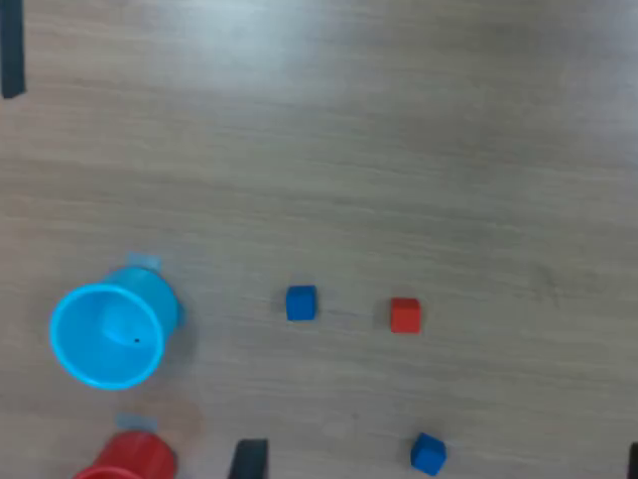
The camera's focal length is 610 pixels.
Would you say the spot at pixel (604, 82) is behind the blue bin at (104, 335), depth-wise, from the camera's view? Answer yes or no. No
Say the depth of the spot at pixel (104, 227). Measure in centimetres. 58.6 centimetres
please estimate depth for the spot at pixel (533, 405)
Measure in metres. 0.607 metres
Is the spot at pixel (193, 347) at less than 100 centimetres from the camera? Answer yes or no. Yes
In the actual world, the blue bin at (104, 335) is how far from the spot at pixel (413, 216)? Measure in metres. 0.319 metres
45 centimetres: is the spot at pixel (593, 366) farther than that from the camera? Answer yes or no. Yes
